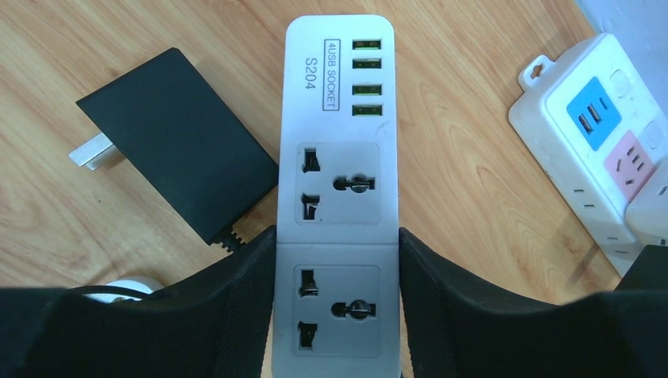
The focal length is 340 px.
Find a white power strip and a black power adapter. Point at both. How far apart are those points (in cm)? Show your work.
White power strip: at (337, 243), depth ≈ 12.9 cm
Black power adapter: at (158, 112), depth ≈ 13.4 cm
Offset in the image plane ≈ 8.8 cm
Depth offset = 13.4 - 12.9 = 0.5 cm
Distance = sqrt(offset in the image plane^2 + depth offset^2) = sqrt(8.8^2 + 0.5^2) = 8.8 cm
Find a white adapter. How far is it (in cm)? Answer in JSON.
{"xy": [588, 118], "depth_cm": 20.0}
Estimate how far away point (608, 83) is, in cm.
20.6
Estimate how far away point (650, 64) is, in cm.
26.3
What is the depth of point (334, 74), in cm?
14.1
